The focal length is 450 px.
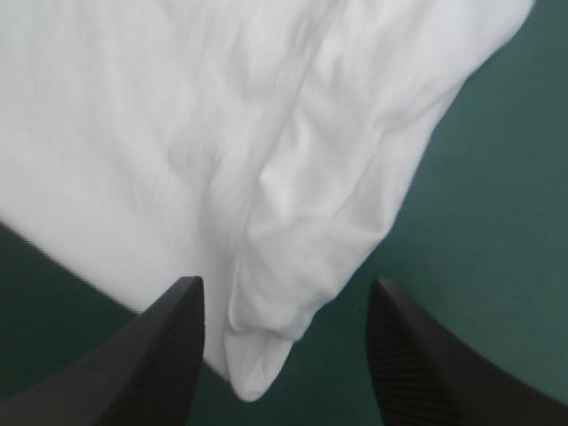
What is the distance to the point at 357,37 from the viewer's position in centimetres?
18.1

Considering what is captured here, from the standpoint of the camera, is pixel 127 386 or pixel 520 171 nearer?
pixel 127 386

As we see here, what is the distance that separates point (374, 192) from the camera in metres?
0.187

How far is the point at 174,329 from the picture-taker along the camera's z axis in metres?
0.094

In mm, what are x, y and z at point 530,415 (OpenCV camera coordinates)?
(35, 28, 66)

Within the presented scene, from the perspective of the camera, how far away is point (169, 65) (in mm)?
211

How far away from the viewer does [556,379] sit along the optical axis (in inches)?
7.96

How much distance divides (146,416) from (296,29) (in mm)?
169

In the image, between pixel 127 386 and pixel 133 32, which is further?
pixel 133 32

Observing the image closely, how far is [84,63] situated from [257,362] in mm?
162

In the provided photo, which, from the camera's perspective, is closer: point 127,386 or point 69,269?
point 127,386

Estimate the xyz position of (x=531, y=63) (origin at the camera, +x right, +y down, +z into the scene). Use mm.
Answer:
(106, -64, 195)

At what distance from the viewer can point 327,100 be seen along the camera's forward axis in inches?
7.30

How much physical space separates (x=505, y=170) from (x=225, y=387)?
0.532ft

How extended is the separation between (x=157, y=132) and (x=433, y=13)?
0.130 meters

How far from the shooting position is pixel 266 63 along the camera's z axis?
202mm

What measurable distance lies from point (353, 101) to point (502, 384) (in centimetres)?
12.9

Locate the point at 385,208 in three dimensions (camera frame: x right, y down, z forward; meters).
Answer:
(0.041, -0.002, 0.185)

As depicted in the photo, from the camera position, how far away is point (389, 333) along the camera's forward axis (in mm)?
103

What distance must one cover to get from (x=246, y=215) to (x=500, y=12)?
131 millimetres

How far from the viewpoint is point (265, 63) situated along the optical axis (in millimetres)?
202
